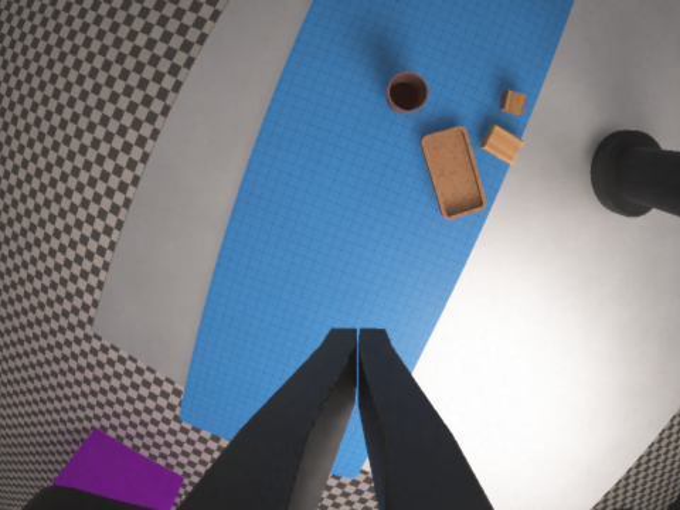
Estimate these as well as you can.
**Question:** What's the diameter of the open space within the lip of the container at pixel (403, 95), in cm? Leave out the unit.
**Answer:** 3

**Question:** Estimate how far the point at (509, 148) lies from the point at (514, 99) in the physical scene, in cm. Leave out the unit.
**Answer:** 4

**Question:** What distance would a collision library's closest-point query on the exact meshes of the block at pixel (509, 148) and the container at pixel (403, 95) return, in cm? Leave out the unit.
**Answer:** 7

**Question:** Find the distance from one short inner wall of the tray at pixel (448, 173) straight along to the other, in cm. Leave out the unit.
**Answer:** 7

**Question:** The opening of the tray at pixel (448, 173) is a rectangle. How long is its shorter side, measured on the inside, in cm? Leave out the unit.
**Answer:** 4

